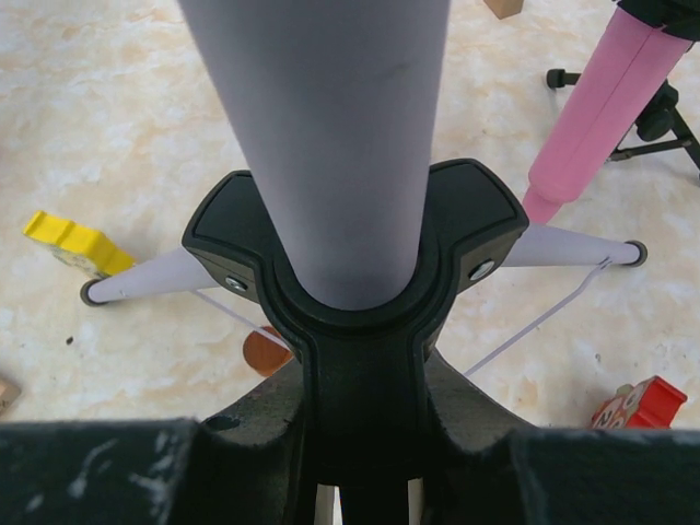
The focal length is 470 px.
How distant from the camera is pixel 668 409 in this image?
234 millimetres

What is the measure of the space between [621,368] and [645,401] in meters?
0.078

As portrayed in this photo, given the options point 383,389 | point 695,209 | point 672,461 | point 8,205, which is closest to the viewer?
point 672,461

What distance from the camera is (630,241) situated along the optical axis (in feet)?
1.077

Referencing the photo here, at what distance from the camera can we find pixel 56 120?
0.435 meters

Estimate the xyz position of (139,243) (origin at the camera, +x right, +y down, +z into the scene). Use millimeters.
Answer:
(-161, -15, 377)

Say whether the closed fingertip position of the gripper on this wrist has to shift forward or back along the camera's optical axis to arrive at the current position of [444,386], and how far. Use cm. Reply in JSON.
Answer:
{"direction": "back", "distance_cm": 5.7}

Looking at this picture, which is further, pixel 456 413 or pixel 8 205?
pixel 8 205

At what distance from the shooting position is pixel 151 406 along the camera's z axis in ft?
1.059

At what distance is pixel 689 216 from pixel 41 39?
2.002ft

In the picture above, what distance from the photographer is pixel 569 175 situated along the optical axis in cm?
24.2

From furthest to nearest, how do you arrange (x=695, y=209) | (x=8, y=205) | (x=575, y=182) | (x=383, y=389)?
(x=8, y=205), (x=695, y=209), (x=575, y=182), (x=383, y=389)

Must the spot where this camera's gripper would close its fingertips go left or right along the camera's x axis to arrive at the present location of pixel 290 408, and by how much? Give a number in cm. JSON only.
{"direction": "left", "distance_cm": 1.8}

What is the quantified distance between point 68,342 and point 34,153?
18.1 cm

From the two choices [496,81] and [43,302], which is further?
[496,81]

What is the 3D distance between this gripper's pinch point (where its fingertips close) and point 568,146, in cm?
15.6

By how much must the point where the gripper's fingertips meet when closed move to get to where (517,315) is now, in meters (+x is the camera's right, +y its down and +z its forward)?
(0.113, 0.016, 0.181)

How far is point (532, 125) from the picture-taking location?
40.0cm

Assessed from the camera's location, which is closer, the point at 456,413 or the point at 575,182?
the point at 456,413

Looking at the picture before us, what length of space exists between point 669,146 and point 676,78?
0.133 metres

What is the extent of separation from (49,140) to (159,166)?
105 millimetres

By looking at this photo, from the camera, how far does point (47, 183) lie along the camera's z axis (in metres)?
0.407

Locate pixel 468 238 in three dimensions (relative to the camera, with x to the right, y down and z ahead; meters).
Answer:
(0.028, -0.006, 0.110)

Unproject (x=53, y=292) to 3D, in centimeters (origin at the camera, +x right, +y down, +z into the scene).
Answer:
(-21.8, 2.2, 36.4)

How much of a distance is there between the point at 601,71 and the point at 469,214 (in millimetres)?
138

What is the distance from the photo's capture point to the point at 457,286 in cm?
10.3

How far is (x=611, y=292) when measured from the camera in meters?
0.332
